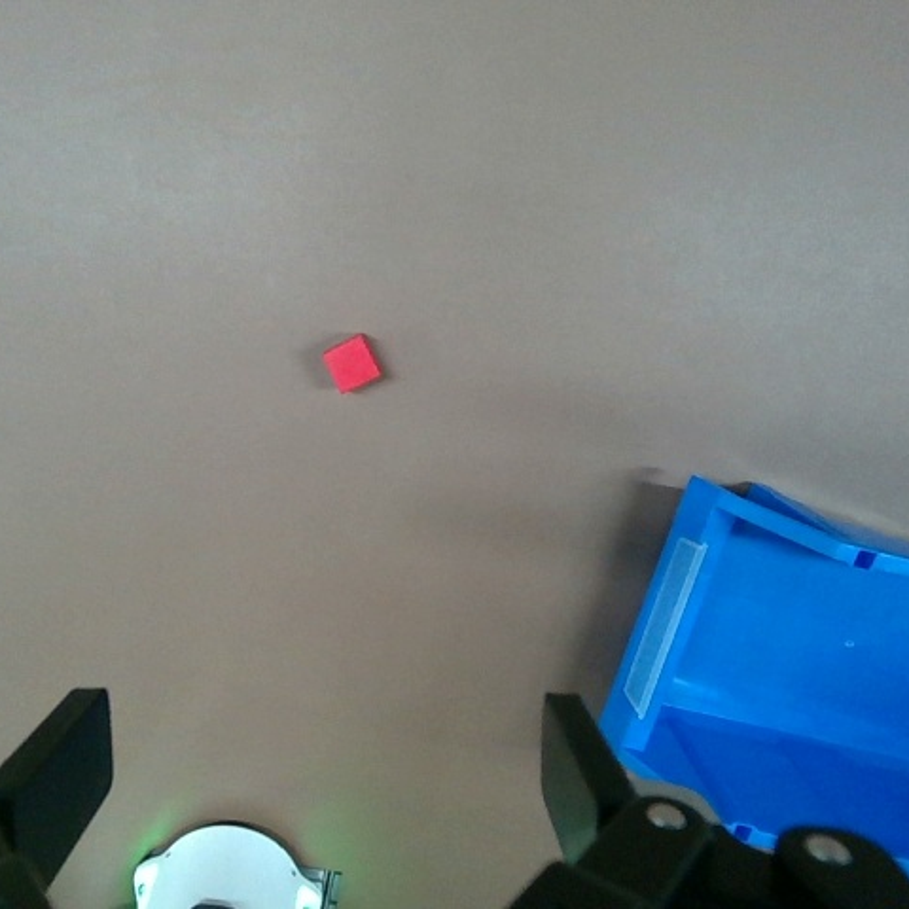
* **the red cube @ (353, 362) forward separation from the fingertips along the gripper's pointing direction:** 0.431 m.
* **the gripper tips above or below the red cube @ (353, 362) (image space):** Below.
